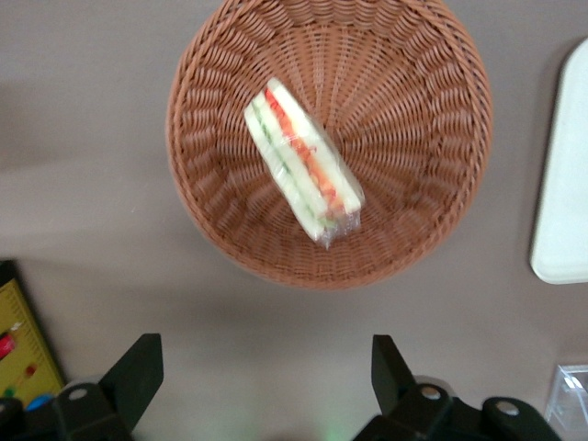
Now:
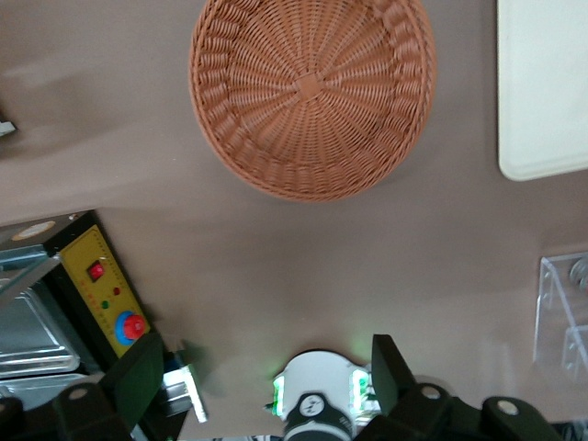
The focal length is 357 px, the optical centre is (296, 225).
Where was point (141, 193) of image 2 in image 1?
[82, 246]
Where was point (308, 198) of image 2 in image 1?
[305, 284]
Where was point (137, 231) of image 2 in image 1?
[71, 291]
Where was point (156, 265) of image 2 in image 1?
[92, 335]
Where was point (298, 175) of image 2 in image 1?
[293, 252]
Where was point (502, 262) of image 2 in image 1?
[514, 366]
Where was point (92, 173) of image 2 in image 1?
[15, 213]
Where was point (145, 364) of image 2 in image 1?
on the gripper
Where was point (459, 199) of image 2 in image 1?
[479, 295]
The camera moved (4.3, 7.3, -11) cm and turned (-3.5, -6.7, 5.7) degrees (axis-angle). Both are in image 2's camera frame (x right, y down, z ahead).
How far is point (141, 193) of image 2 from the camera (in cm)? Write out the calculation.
Same point in image 1: (82, 246)
Lens distortion: small
Corrected for the turn = (82, 246) rotated by (3.5, 6.7, -5.7) degrees = (138, 241)
Shift in y = 241 - 193 = 48 px
Pixels from centre = 241 - 225 = 16 px
Depth = (focal length × move down - pixels from centre × move ahead) / shift = (357 × 7.3 - 16 × (-11)) / 48 = (2606.1 - (-176)) / 48 = 2782.1 / 48 = 58.0 cm
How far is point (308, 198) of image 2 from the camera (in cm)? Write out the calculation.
Same point in image 1: (305, 284)
Lens distortion: small
Corrected for the turn = (305, 284) rotated by (3.5, 6.7, -5.7) degrees = (352, 259)
Shift in y = 259 - 198 = 61 px
Pixels from centre = 259 - 225 = 34 px
Depth = (focal length × move down - pixels from centre × move ahead) / shift = (357 × 7.3 - 34 × (-11)) / 61 = (2606.1 - (-374)) / 61 = 2980.1 / 61 = 48.9 cm
